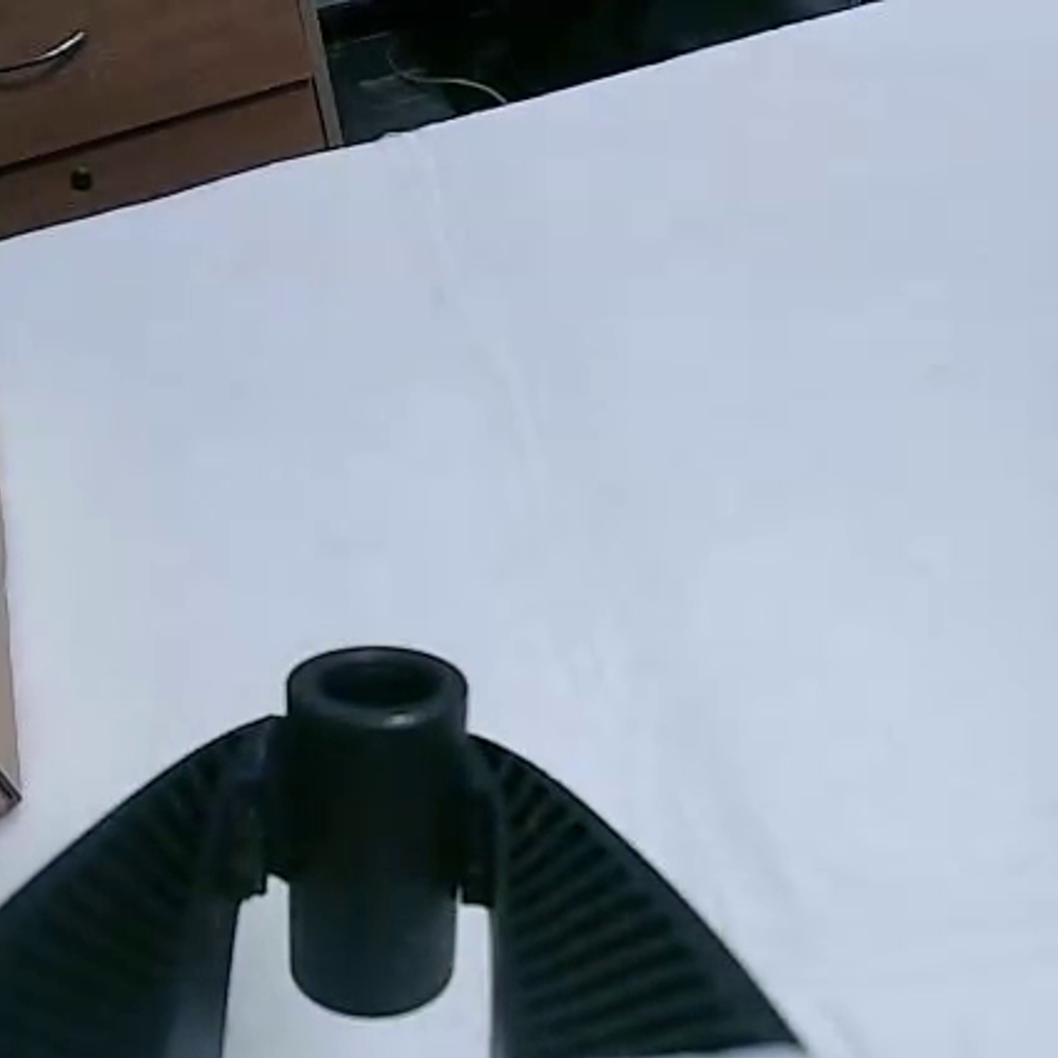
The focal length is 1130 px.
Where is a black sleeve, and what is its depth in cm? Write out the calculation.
Pixel: (373, 874)
Edges: (348, 651), (413, 1009)
Span in the image = √((413 - 348)² + (1009 - 651)²) = 364 px
Real span ≈ 4.1 cm
Distance from the camera = focal length × real span / span in the image = 1130 × 4.1 / 364 = 12.7 cm
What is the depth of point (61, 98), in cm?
86.1
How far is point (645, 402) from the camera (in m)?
0.263
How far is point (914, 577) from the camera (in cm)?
22.1
